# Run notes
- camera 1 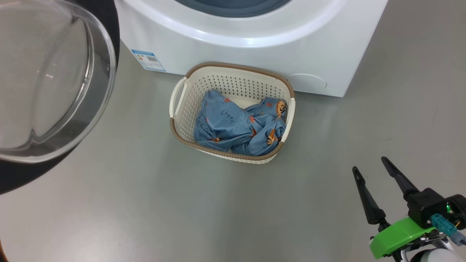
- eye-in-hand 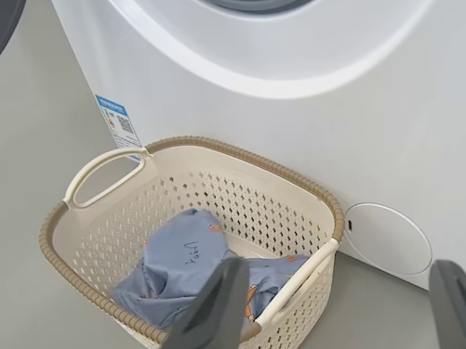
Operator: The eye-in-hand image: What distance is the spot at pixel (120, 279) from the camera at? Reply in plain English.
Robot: About 560 mm.
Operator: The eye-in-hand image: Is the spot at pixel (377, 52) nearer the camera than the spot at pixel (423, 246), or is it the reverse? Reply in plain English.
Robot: Closer: the spot at pixel (377, 52)
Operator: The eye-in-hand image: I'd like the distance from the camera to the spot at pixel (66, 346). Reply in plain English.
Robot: Around 532 mm.
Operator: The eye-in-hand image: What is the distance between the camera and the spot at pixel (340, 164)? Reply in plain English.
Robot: The spot at pixel (340, 164) sits about 437 mm away.
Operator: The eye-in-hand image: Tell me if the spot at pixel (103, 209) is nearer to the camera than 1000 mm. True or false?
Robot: true
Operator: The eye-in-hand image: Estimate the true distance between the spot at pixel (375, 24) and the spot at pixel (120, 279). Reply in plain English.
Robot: Around 397 mm, point to point.
